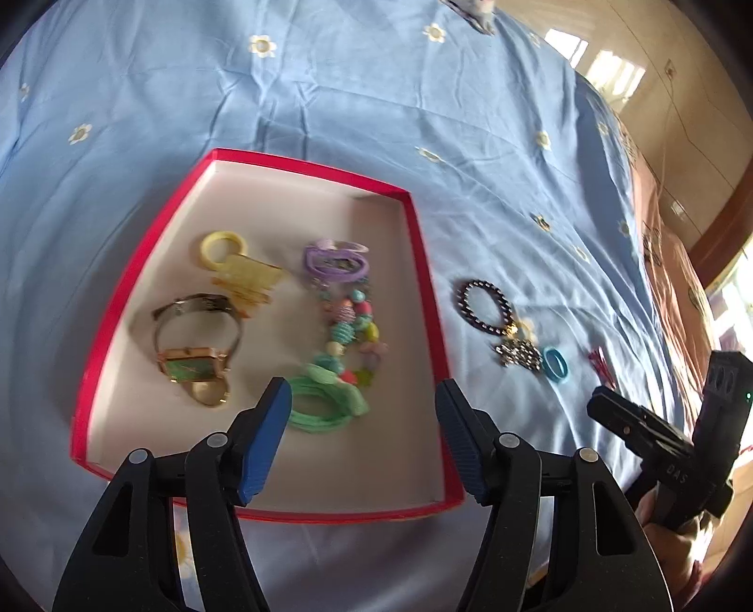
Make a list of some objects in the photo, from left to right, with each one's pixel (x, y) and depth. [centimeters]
- wristwatch: [202, 372]; 13.7 cm
- yellow ring band: [211, 238]; 20.0 cm
- colorful bead bracelet: [338, 270]; 21.2 cm
- purple hair tie: [343, 266]; 21.7 cm
- green hair tie: [348, 401]; 16.1 cm
- red-rimmed white box: [393, 461]; 15.7 cm
- black beaded bracelet: [508, 327]; 25.1 cm
- red hair clip: [596, 358]; 26.5 cm

